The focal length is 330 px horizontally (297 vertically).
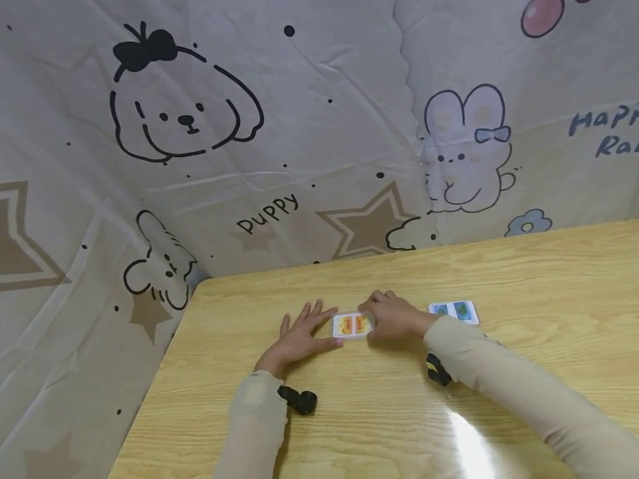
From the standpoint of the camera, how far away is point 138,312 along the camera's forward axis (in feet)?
2.046

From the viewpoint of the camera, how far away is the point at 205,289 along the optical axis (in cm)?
77.7

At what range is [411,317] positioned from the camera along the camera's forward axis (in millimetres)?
468

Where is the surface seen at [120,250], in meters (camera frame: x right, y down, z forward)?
(-0.349, 0.022, 0.619)

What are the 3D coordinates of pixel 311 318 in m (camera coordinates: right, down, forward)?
(-0.013, 0.161, 0.602)

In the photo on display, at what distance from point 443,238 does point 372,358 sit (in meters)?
0.309

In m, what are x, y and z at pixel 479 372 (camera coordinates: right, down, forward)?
(0.183, 0.170, 0.359)

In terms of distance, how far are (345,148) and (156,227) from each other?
435mm

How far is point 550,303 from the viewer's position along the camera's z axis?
1.676 feet

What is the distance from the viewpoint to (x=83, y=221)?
0.552 m

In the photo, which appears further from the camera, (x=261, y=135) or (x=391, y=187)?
(x=391, y=187)

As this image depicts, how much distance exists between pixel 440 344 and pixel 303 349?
0.751 ft

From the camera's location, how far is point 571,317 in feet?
1.591

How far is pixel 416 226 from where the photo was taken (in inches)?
25.39

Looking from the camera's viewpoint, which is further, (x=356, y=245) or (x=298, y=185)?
(x=356, y=245)

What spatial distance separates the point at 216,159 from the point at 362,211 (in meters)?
0.273

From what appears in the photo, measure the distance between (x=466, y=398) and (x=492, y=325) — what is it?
138 mm

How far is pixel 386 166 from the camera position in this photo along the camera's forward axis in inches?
21.77

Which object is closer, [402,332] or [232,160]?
[402,332]

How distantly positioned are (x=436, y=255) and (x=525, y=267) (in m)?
0.166

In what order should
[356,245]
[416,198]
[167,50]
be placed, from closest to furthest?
[167,50] → [416,198] → [356,245]

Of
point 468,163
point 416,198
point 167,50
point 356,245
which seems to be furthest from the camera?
point 356,245

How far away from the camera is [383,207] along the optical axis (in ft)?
2.024
